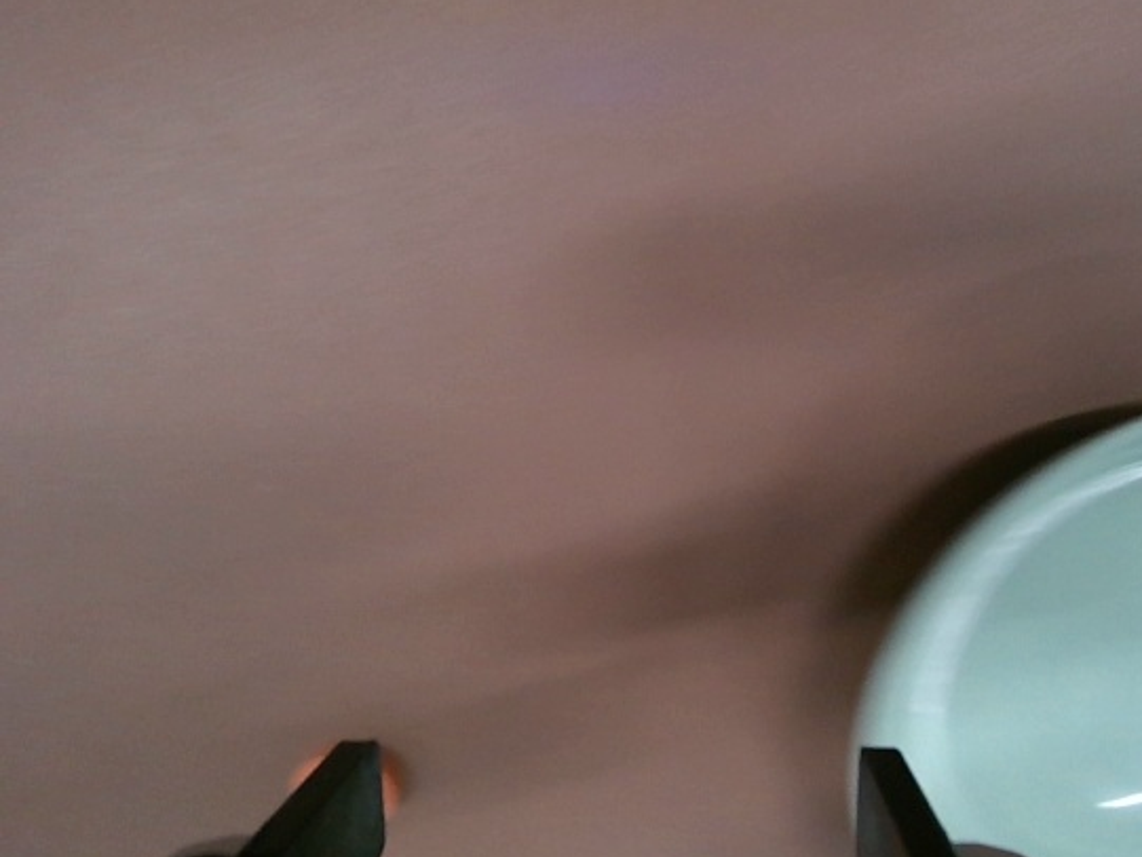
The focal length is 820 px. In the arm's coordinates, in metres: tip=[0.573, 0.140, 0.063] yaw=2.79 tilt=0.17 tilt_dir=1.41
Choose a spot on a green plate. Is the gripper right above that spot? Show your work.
Green plate: pixel (993, 655)
Where the gripper would land: (631, 612)
Error right in the image ≈ 0.104 m
Error up in the image ≈ -0.015 m
Image right, in the arm's axes = (cos(yaw), sin(yaw)) = (cos(2.79), sin(2.79)) = (-0.939, 0.344)
Image up, in the arm's axes = (-sin(yaw), cos(yaw)) = (-0.344, -0.939)
Move = error right × image right + error up × image up = 0.104 × (-0.939, 0.344) + (-0.015) × (-0.344, -0.939) = (-0.092, 0.050) m
Goal = tip + move = (0.573, 0.140) + (-0.092, 0.050) = (0.481, 0.190) m
Length of the move = √((-0.092)² + 0.050²) = 0.105 m
Lined up (within 0.02 m)? 0.105 ≥ 0.02, so no
